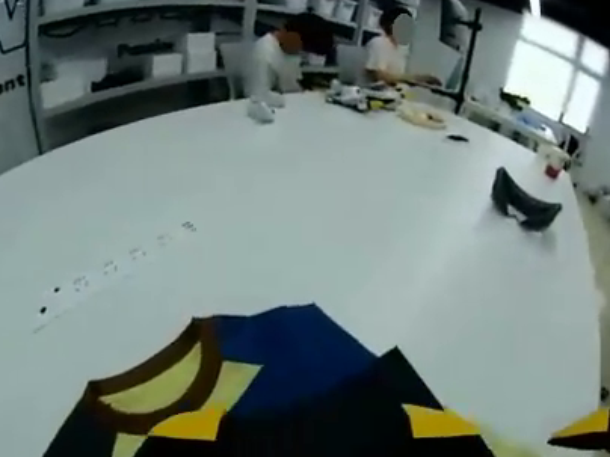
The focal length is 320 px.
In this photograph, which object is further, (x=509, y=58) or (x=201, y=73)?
(x=509, y=58)

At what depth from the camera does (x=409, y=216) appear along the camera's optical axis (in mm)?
516

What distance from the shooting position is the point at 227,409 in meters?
0.218

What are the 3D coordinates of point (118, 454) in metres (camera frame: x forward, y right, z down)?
(0.166, -0.144, 0.165)

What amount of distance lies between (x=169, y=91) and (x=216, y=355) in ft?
8.751

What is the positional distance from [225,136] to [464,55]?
1.839 metres

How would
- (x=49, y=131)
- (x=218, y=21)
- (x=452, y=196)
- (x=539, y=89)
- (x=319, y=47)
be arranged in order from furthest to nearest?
(x=539, y=89)
(x=218, y=21)
(x=49, y=131)
(x=319, y=47)
(x=452, y=196)

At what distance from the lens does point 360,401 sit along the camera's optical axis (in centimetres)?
23.2

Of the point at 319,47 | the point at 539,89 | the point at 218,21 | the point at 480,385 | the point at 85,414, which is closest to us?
the point at 85,414

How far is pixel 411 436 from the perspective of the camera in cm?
6.7

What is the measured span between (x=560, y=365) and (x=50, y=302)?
2.055 feet

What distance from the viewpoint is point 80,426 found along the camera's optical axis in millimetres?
174

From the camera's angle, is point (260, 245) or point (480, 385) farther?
point (260, 245)

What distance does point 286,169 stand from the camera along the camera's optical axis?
1.968 ft

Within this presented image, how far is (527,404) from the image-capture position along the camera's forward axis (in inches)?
9.41

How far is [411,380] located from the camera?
9.48 inches

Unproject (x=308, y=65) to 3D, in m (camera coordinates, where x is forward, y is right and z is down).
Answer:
(2.871, 0.035, -1.614)

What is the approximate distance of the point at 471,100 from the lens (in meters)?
2.910

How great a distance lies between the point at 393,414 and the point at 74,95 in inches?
80.05

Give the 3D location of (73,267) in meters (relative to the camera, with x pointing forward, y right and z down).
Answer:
(0.323, -0.291, 0.039)

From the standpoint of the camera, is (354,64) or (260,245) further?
(354,64)

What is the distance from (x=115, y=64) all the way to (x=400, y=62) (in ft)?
6.889

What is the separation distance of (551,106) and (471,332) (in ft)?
18.654
